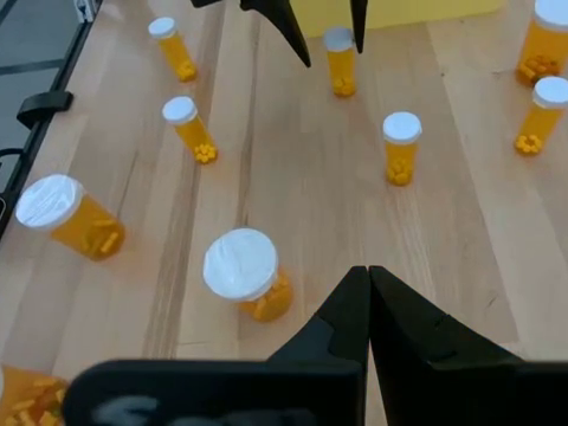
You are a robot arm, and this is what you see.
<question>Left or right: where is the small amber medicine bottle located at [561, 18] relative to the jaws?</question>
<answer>right</answer>
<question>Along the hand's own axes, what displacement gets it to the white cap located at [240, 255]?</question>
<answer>left by 6.4 centimeters, down by 4.8 centimeters, forward by 11.0 centimeters</answer>
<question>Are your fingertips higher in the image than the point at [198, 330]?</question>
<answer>yes</answer>
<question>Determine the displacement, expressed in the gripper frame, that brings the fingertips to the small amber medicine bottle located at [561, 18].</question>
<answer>right by 17.1 centimeters, up by 9.4 centimeters, forward by 23.6 centimeters</answer>
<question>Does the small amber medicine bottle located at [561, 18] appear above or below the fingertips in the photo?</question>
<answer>above</answer>
